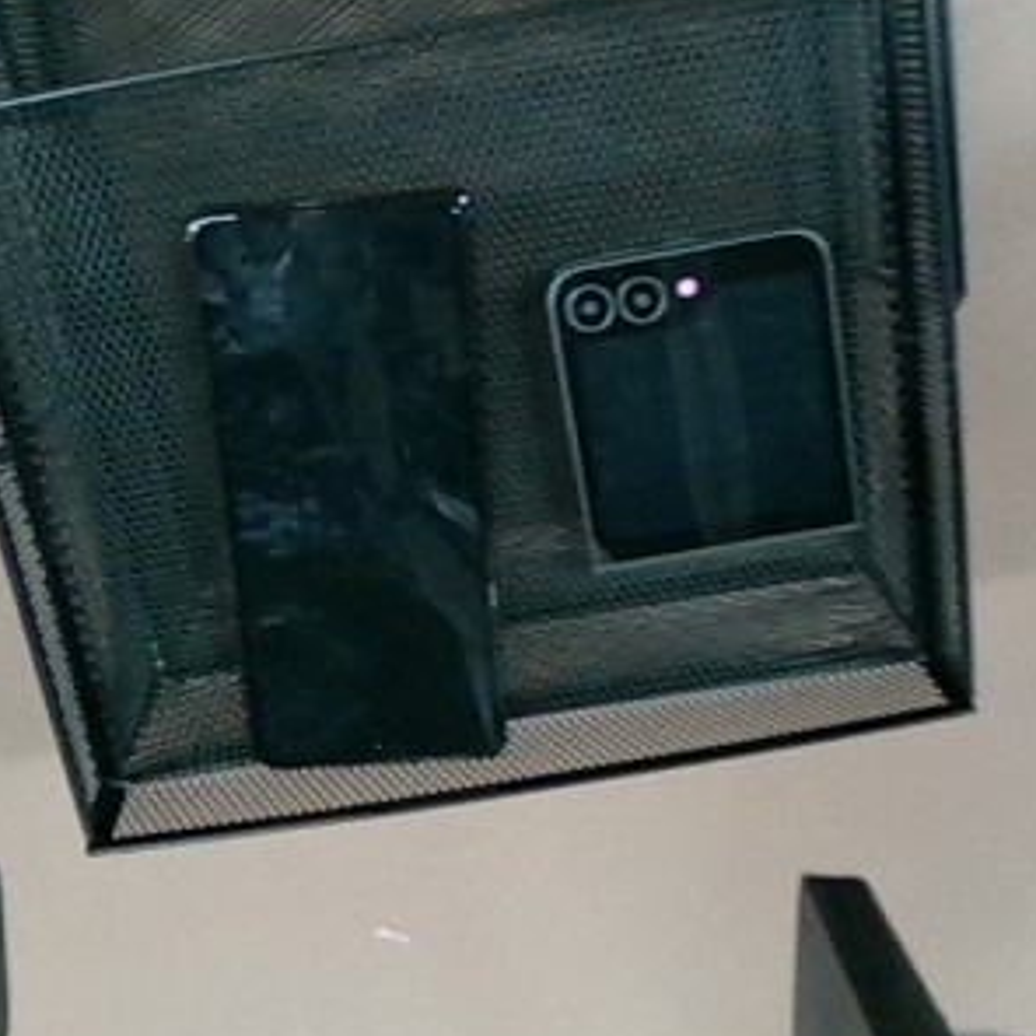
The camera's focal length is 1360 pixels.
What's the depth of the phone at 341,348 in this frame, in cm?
34.4 centimeters.
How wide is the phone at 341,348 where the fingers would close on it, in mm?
65 millimeters.
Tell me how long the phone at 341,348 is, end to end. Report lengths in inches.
6.0 inches.
